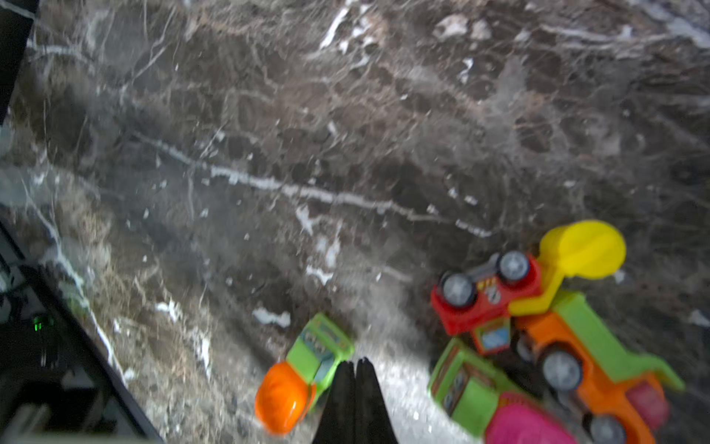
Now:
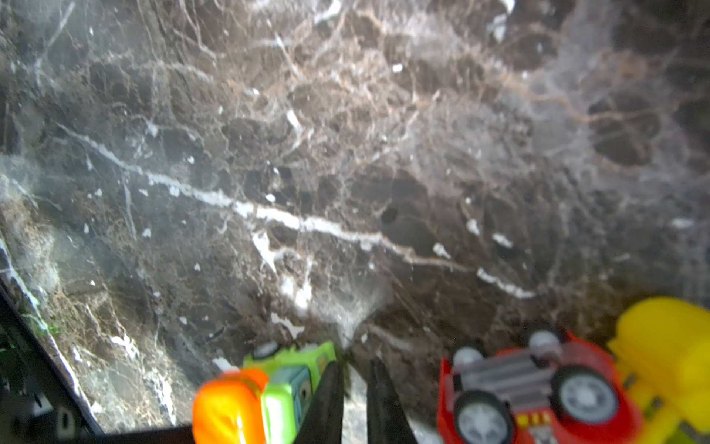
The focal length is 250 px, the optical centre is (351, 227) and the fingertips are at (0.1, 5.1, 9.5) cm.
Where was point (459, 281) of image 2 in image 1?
[444, 229]
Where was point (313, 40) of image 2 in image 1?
[348, 79]
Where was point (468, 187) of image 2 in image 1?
[448, 169]
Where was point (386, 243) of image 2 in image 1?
[395, 207]
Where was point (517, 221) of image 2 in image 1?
[479, 188]
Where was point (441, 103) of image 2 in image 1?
[430, 118]
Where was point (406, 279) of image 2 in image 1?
[409, 231]
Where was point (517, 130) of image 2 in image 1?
[477, 133]
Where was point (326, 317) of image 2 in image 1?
[350, 265]
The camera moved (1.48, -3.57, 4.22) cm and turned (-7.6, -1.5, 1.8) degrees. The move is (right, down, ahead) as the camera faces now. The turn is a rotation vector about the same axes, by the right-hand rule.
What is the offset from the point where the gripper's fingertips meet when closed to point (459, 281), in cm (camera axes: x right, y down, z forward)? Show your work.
In image 1: (444, 229)
Lens distortion: small
Without the rotation = (444, 229) rotated by (7.6, 1.5, -1.8) degrees = (452, 192)
Parallax in y = 192 - 281 = -89 px
Pixels from centre = 192 - 227 = -35 px
Depth = (focal length * move down - pixels from centre * move ahead) / parallax = (250 * (-3.57) - (-35) * 4.22) / (-89) = (-892.5 - (-147.7)) / (-89) = -744.8 / (-89) = 8.4 cm
Right of the camera = (x - centre x) * depth / focal length = (459 - 351) * 8.4 / 250 = 3.6 cm
Down from the camera = (y - centre y) * depth / focal length = (281 - 227) * 8.4 / 250 = 1.8 cm
From the fingertips = (right, down, depth) - fingertips = (3.6, 1.8, 8.4) - (0.1, 5.1, 9.5) = (3.5, -3.3, -1.1) cm
Would the fingertips close on that exact spot? no
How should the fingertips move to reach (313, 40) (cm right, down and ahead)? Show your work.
In image 1: (348, 79)
Lens distortion: small
Without the rotation = (348, 79) rotated by (7.6, 1.5, -1.8) degrees = (349, 30)
Parallax in x = 349 - 313 = 36 px
Pixels from centre = 349 - 351 = -2 px
Depth = (focal length * move right - pixels from centre * move ahead) / parallax = (250 * 1.48 - (-2) * 4.22) / 36 = (370 - (-8.44)) / 36 = 378.44 / 36 = 10.5 cm
Right of the camera ~ -1.6 cm
Down from the camera ~ -7.4 cm
From the fingertips = (right, down, depth) - fingertips = (-1.6, -7.4, 10.5) - (0.1, 5.1, 9.5) = (-1.7, -12.5, 1.0) cm
Would the fingertips close on that exact spot? no
